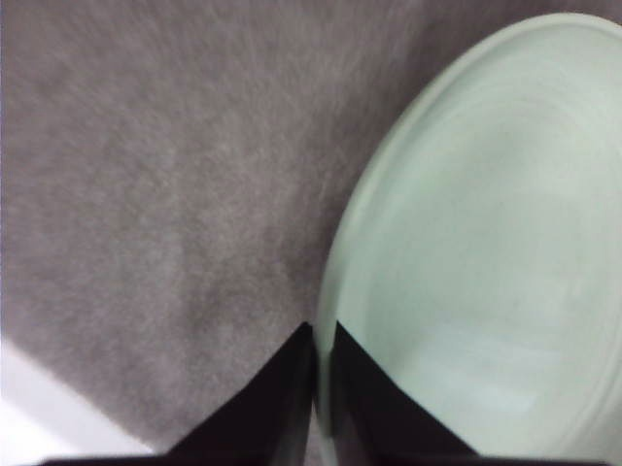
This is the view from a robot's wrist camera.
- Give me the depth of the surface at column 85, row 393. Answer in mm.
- The camera is 177 mm from the surface at column 85, row 393.
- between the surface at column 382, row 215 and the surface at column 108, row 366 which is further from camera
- That's the surface at column 108, row 366.
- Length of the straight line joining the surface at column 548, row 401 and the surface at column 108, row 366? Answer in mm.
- Best guess: 183 mm.
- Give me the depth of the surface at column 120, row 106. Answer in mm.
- 169 mm or so.
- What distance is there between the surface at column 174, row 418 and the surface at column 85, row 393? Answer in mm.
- 37 mm or so.
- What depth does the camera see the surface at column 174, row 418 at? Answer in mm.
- Somewhere near 185 mm.
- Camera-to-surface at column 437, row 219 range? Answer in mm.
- Depth: 152 mm.
